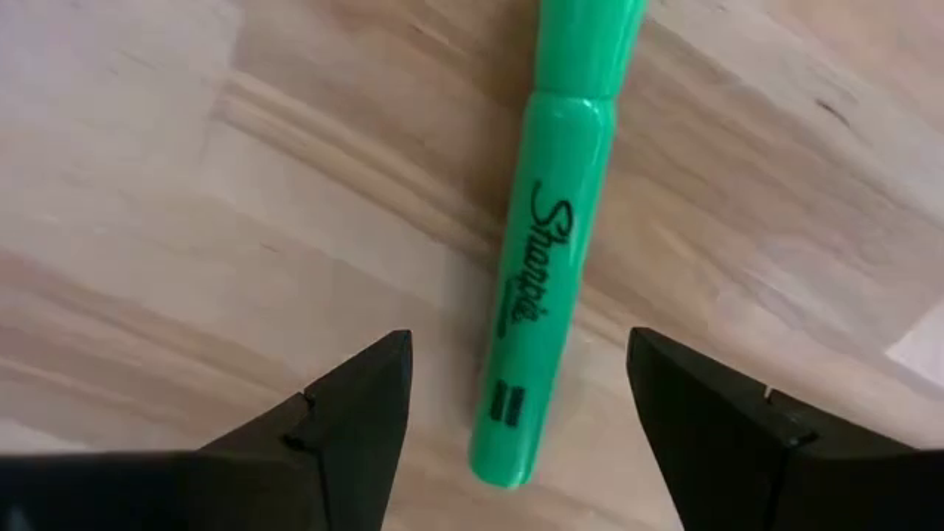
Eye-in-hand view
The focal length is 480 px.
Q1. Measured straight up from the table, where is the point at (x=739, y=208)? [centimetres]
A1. 0.0

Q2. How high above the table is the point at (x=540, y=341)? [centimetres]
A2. 1.7

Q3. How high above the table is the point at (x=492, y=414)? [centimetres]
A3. 1.5

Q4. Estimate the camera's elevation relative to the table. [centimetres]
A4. 10.5

